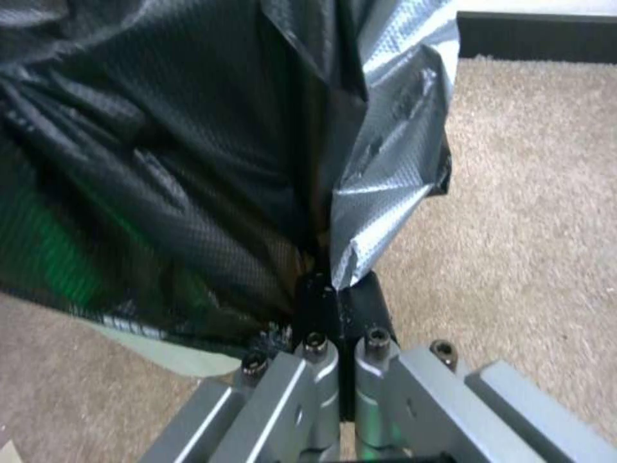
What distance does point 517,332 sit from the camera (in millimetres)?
303

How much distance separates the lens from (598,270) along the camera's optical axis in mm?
327

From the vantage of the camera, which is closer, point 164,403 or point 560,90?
point 164,403

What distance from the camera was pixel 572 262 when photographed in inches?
13.01

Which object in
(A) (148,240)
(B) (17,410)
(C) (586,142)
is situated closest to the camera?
(A) (148,240)

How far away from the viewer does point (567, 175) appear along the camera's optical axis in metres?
0.37

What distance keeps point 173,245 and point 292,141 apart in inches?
1.97

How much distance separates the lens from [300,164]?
115 millimetres

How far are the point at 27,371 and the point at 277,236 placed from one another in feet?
1.04

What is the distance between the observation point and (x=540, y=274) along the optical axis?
1.068ft

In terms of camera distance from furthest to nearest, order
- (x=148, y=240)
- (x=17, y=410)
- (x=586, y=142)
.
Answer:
(x=586, y=142), (x=17, y=410), (x=148, y=240)

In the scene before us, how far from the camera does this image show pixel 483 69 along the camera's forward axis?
0.44 metres

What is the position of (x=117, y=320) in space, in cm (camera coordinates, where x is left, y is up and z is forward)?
(6.9, -2.4, 11.3)

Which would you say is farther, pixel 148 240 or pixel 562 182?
pixel 562 182

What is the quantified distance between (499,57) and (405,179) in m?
0.45

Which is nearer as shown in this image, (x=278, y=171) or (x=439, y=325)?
(x=278, y=171)

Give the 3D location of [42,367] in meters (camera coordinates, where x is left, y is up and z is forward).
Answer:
(0.250, -0.096, 0.294)

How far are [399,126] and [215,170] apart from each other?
0.227 feet

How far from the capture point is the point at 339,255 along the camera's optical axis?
0.12 metres

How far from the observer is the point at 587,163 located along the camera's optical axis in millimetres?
380

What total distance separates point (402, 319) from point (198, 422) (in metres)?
0.27

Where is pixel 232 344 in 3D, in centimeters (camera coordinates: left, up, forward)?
(3.0, -3.4, 12.5)

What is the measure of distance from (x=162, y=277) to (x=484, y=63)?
19.41 inches
